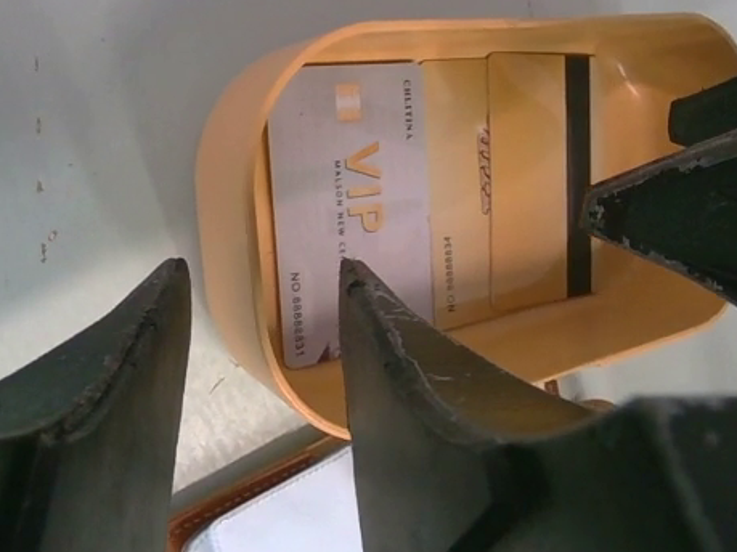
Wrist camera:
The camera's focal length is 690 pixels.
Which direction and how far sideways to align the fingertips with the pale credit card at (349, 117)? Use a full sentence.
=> For the fingers to line up with the pale credit card at (349, 117), the hand should shift 25 mm right.
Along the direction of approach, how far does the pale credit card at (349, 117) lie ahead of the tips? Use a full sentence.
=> Depth-wise, along the approach, the pale credit card at (349, 117) lies in front of the fingers by 66 mm.
